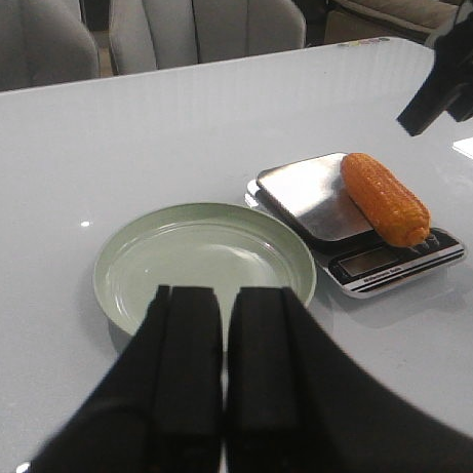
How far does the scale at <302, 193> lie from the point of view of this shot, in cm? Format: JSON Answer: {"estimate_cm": 53.6}
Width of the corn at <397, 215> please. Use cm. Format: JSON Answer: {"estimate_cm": 4.5}
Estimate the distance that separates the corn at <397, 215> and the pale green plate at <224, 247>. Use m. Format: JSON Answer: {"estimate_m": 0.168}
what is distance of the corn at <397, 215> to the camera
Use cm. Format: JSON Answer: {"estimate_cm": 45.0}
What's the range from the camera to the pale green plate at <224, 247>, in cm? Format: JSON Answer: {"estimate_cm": 50.5}
